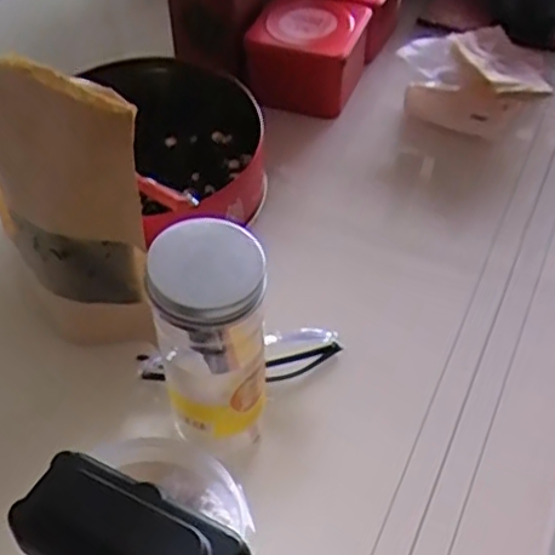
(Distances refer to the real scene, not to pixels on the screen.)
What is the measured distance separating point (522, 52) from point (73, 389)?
48.8 cm

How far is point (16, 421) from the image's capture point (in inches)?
20.12

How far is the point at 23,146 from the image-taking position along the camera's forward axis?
384mm

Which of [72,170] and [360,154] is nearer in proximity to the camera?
[72,170]

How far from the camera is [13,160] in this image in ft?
1.30

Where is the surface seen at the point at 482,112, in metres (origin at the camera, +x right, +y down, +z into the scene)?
(0.173, -0.139, 0.620)

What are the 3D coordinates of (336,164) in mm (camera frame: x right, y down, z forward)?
(60, -117, 749)

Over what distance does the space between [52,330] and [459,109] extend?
0.39 m

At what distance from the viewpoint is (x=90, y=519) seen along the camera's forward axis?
300mm

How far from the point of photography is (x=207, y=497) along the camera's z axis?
360 millimetres

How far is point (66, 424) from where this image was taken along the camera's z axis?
20.03 inches

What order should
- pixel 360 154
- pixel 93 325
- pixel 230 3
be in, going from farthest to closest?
1. pixel 360 154
2. pixel 230 3
3. pixel 93 325

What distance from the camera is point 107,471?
32.4 centimetres

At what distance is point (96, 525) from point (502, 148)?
497 millimetres

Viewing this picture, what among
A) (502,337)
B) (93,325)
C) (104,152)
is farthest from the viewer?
(502,337)

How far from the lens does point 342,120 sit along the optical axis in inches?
28.16

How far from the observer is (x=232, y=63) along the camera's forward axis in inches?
25.41

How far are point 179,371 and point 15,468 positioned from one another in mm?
218

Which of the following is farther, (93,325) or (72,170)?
(93,325)

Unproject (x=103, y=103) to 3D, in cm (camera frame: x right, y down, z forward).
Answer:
(-8.4, -8.4, 34.5)

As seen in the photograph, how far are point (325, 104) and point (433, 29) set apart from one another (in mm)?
167

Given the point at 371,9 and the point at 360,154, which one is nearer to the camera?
the point at 371,9

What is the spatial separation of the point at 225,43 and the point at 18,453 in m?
0.39
